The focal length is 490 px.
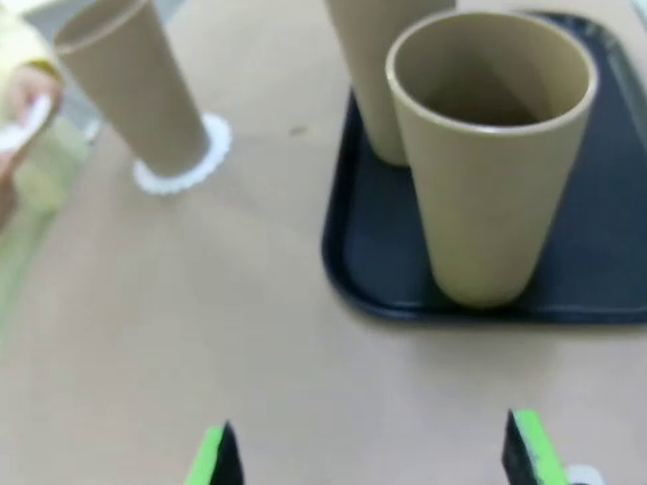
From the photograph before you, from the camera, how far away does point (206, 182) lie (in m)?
0.409

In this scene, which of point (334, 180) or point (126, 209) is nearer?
point (334, 180)

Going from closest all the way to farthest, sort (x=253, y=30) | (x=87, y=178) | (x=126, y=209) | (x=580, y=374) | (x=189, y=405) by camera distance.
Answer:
(x=580, y=374) → (x=189, y=405) → (x=126, y=209) → (x=87, y=178) → (x=253, y=30)

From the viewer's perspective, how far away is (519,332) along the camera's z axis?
0.279 meters

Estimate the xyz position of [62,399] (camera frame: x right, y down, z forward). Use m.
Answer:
(-0.200, 0.118, 0.321)

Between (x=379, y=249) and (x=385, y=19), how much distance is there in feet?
0.500

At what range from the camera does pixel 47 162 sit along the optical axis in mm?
558

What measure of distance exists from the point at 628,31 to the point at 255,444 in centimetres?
52.1

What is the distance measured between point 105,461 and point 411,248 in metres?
0.259

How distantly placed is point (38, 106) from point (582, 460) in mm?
583

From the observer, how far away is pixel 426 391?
0.274 meters

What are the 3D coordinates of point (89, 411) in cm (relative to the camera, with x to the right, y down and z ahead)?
(-17.2, 12.1, 31.2)

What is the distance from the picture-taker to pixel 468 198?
19.6 centimetres

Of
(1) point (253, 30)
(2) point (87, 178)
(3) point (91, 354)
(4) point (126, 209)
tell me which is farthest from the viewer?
(1) point (253, 30)

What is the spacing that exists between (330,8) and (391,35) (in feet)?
0.133

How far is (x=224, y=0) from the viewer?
60.9cm

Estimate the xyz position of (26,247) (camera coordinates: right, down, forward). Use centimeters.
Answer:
(-37.8, 0.2, 54.0)

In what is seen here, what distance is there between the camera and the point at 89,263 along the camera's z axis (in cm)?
39.1

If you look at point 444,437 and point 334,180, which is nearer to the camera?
point 444,437

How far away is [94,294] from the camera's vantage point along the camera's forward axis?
14.58 inches

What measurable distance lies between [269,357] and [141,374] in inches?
3.82

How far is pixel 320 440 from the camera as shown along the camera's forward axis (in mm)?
271
